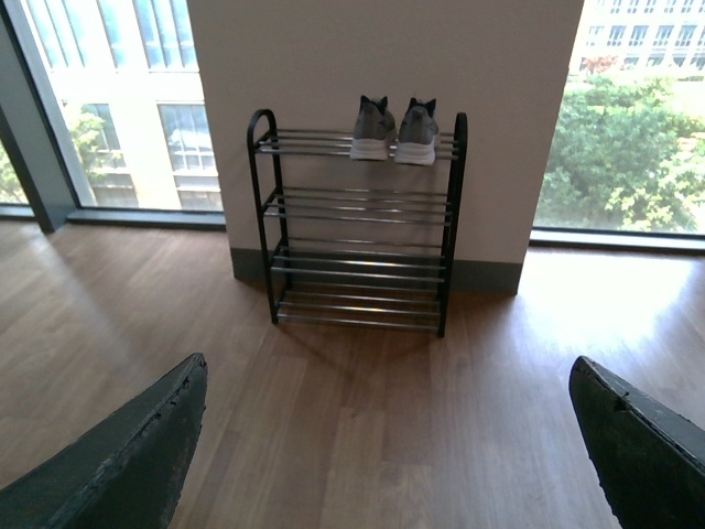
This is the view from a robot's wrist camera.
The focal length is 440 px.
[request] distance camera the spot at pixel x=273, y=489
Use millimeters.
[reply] 808 millimeters
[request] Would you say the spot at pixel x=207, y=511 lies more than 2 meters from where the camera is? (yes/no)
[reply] no
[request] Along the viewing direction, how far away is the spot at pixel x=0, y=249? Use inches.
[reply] 60.5 inches
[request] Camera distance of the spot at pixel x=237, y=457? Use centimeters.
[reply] 86.1 centimeters
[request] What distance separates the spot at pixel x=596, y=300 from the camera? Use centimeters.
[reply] 127.0 centimeters
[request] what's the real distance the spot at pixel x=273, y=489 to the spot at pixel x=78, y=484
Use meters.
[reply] 0.844 meters
